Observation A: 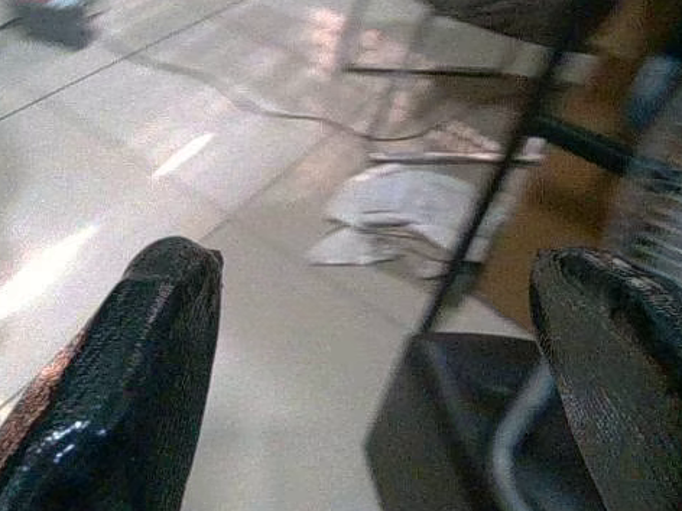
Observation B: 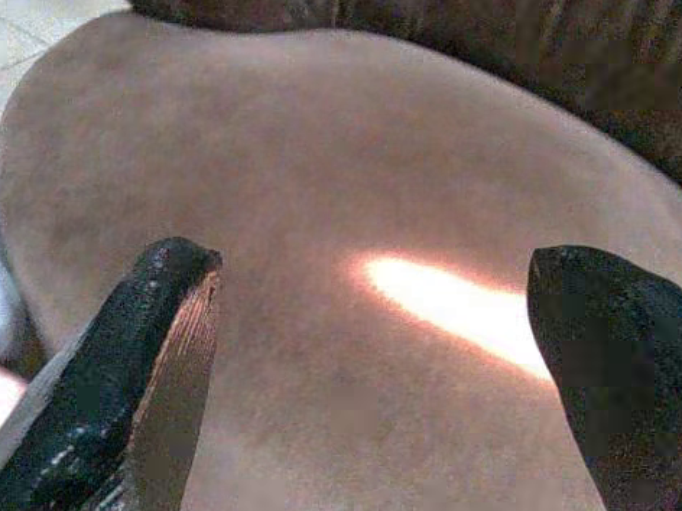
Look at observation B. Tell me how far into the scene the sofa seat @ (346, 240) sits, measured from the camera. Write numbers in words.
Thirty-five centimetres.
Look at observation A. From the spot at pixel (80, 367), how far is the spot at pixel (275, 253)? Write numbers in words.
Ninety-eight centimetres.
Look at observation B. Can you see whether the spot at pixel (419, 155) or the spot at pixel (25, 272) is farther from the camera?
The spot at pixel (419, 155).
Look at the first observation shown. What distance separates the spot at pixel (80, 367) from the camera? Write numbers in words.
Six centimetres.
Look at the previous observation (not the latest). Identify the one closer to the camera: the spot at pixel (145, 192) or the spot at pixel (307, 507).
The spot at pixel (307, 507).
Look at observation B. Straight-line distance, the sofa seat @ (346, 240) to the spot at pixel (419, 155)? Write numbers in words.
Eleven centimetres.
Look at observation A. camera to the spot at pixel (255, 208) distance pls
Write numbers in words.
One hundred nine centimetres.
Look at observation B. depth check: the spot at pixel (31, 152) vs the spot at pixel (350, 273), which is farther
The spot at pixel (31, 152).
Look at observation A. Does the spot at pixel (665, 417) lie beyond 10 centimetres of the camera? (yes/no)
No.
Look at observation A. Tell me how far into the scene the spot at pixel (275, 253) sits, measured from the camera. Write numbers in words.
One hundred three centimetres.
